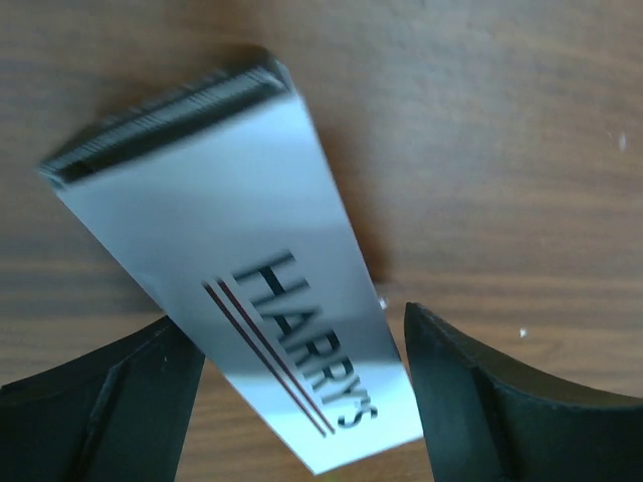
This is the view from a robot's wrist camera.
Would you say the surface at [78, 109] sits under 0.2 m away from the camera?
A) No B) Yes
B

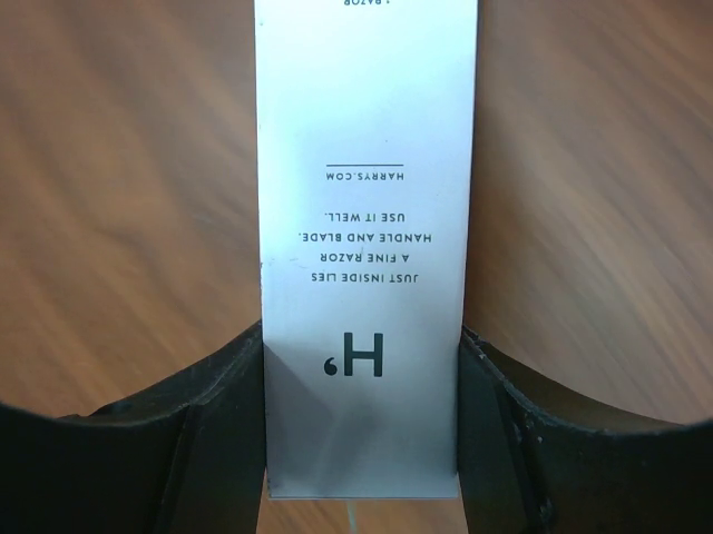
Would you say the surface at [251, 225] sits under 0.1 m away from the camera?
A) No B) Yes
A

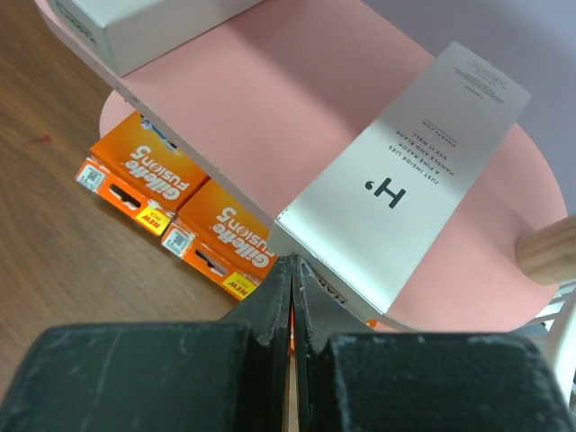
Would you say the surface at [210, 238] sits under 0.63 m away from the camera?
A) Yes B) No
A

